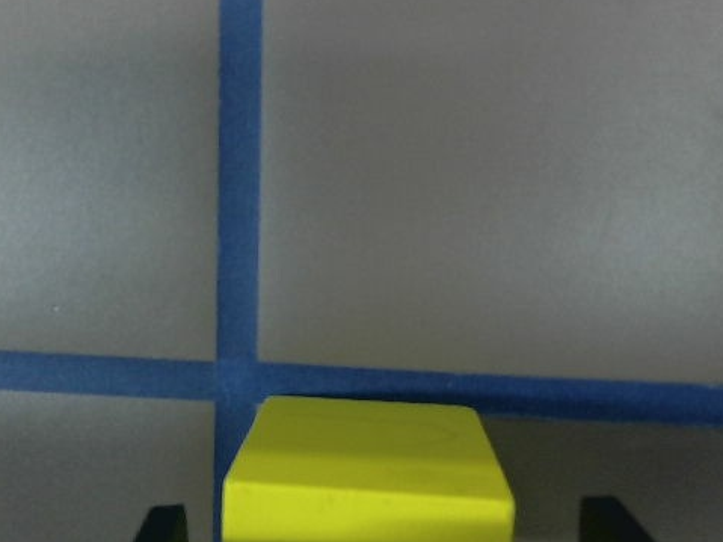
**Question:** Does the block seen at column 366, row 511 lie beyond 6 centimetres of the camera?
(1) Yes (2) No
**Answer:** 1

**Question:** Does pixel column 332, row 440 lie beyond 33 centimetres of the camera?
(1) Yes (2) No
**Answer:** 2

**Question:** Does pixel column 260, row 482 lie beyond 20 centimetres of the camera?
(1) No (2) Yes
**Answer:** 1

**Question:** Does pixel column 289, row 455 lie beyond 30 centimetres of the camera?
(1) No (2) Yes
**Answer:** 1

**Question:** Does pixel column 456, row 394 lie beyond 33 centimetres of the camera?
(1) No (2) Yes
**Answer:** 1

